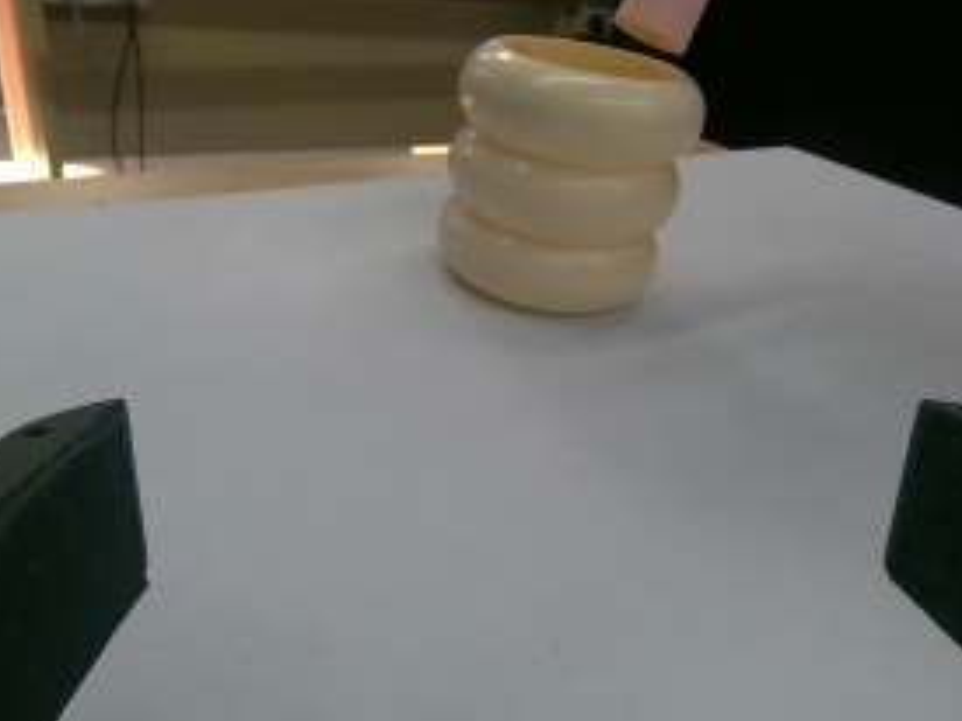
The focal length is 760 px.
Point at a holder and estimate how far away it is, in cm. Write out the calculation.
Position in the image: (575, 173)
Edges: (447, 160), (676, 192)
Size in the image = sqrt((676 - 447)**2 + (192 - 160)**2) = 231 px
True size ~ 9.6 cm
Depth = focal length * true size / size in the image = 760 * 9.6 / 231 = 31.6 cm
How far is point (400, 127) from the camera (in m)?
1.65
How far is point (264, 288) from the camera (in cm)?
31.7
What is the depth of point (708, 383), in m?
0.30
